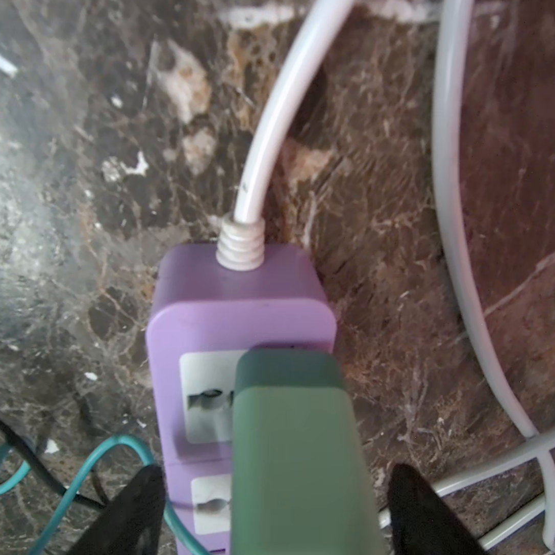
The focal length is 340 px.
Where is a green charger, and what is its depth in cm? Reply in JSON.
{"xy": [303, 507], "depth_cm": 5.7}
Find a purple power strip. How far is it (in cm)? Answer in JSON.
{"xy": [222, 311], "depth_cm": 8.3}
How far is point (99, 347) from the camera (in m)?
0.119
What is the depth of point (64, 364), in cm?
12.1
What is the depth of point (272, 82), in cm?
8.8
